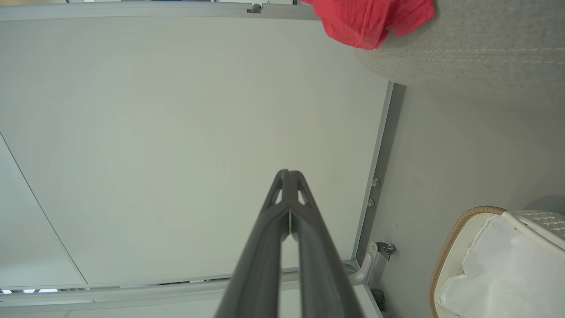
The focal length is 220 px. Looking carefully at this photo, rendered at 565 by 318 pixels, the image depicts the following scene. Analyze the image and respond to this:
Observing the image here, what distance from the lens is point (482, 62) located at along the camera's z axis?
0.16 m

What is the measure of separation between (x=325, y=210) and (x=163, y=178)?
0.59 m

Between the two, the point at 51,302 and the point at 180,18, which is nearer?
the point at 180,18

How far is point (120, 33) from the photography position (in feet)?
1.73

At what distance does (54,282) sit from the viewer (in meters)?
0.83

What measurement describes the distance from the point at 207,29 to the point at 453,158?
72.8 centimetres

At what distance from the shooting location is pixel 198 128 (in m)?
0.66

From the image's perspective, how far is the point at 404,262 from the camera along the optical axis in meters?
0.76

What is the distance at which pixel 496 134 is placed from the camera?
1.453 ft

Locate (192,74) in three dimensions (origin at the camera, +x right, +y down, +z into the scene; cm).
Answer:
(-25.4, -28.3, 59.6)

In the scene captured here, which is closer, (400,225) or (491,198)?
(491,198)

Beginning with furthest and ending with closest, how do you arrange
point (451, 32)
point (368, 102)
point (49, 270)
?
point (49, 270)
point (368, 102)
point (451, 32)

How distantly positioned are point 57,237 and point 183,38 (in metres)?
0.84

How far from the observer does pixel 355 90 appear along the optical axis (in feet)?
2.13

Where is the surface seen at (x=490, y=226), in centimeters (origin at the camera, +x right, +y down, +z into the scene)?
(33.6, 8.3, 33.6)

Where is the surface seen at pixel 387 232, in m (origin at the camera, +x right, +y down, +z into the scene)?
(0.416, 0.229, 0.857)

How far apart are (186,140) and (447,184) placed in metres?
0.77

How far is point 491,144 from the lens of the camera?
455 mm

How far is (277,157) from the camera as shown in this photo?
0.73 meters

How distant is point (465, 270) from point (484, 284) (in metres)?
0.04

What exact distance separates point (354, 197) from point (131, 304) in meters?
0.98

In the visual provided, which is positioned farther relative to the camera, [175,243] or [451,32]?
[175,243]

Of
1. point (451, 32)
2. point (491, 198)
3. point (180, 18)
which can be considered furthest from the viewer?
point (180, 18)
